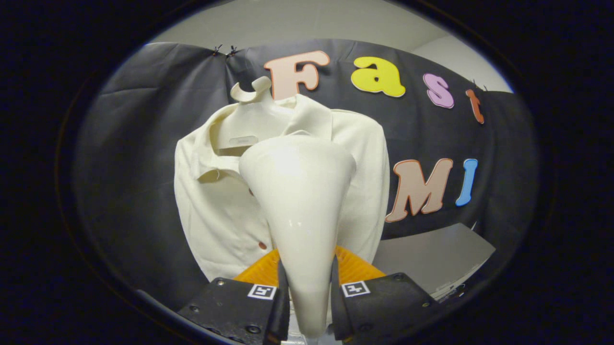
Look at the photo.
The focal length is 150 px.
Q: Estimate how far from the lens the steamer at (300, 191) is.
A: about 99 mm
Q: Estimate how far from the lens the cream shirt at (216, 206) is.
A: about 209 mm
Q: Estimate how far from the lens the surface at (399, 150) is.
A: about 515 mm
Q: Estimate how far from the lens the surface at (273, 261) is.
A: about 103 mm
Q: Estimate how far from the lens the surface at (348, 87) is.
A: about 486 mm
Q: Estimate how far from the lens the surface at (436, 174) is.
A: about 512 mm
